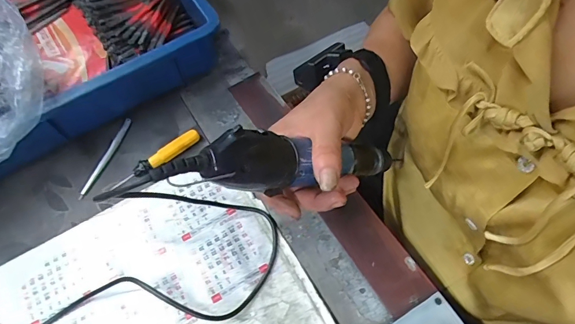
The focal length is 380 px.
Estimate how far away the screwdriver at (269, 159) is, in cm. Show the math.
Edge pixels: (149, 173), (390, 158)
Physical size parallel to the image plane ≈ 18.8 cm
Apparent size = √((390 − 149)² + (173 − 158)²) = 241 px
Distance from the camera = focal length × physical size ÷ apparent size = 380 × 18.8 ÷ 241 = 29.6 cm
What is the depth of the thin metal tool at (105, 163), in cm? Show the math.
Edge pixels: (131, 119), (80, 199)
Physical size parallel to the image plane ≈ 11.1 cm
Apparent size = √((131 − 80)² + (199 − 119)²) = 95 px
Distance from the camera = focal length × physical size ÷ apparent size = 380 × 11.1 ÷ 95 = 44.4 cm
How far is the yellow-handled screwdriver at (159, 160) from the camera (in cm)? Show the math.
Edge pixels: (110, 189), (198, 132)
Physical size parallel to the image plane ≈ 12.0 cm
Apparent size = √((198 − 110)² + (189 − 132)²) = 105 px
Distance from the camera = focal length × physical size ÷ apparent size = 380 × 12.0 ÷ 105 = 43.4 cm
